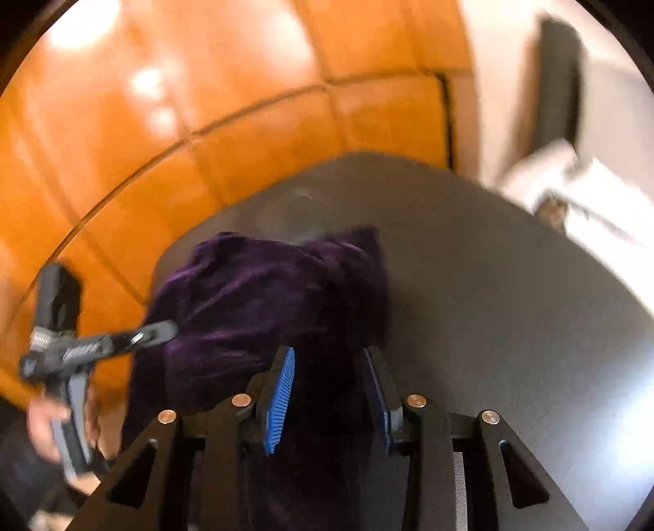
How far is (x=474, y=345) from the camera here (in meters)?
0.175

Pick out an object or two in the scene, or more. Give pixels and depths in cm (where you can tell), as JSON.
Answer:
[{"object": "purple garment", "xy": [266, 302]}, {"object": "orange floor", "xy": [204, 123], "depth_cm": 41.0}, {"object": "grey desk", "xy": [511, 294], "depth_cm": 19.1}]

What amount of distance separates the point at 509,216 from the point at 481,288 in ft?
0.463

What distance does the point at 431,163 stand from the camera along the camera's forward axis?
2.211 feet

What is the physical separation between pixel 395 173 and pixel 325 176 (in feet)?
0.449

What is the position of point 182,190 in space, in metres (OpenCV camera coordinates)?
(-0.321, -0.203, 0.476)

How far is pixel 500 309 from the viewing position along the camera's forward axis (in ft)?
0.611

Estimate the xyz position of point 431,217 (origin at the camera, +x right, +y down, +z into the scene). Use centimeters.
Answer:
(13.6, -8.1, 29.6)

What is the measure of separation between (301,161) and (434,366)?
1.734 ft

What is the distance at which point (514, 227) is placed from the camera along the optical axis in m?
0.243

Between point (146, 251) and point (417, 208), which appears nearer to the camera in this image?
point (417, 208)

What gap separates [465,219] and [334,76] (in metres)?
0.462

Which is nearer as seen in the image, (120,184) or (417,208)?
(417,208)

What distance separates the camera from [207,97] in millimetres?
378

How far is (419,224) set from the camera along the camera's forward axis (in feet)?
0.957

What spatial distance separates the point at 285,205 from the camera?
1.360ft

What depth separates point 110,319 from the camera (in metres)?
0.552

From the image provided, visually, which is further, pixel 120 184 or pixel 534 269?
pixel 120 184
